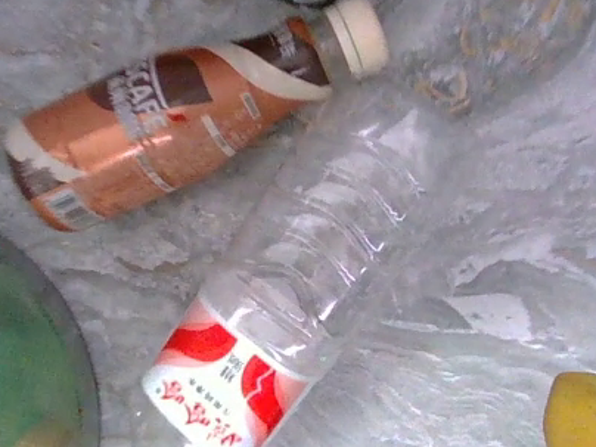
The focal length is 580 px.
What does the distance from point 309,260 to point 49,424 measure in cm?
14.8

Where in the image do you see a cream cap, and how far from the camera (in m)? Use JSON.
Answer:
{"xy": [359, 36], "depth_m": 0.228}

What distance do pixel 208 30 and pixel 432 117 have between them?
0.374 ft

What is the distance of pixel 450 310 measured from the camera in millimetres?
260

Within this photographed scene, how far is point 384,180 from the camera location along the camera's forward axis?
223 mm

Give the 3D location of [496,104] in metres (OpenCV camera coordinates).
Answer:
(0.083, -0.051, 0.246)

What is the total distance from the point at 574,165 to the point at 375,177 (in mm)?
87

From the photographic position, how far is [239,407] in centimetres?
22.0

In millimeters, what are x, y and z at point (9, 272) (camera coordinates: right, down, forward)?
(-140, 24, 271)

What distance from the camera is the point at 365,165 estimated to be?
22.1 cm

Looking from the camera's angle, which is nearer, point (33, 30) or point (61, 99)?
point (61, 99)

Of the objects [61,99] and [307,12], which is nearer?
[61,99]

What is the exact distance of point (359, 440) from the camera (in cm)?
27.5

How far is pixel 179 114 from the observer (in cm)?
22.2

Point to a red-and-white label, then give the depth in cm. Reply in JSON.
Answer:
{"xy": [227, 387], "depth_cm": 22.0}

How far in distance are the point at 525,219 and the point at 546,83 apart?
0.057 metres

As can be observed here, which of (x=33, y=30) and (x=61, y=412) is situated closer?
(x=61, y=412)

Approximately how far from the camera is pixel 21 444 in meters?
0.242

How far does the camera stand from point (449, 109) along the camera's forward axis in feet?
0.823
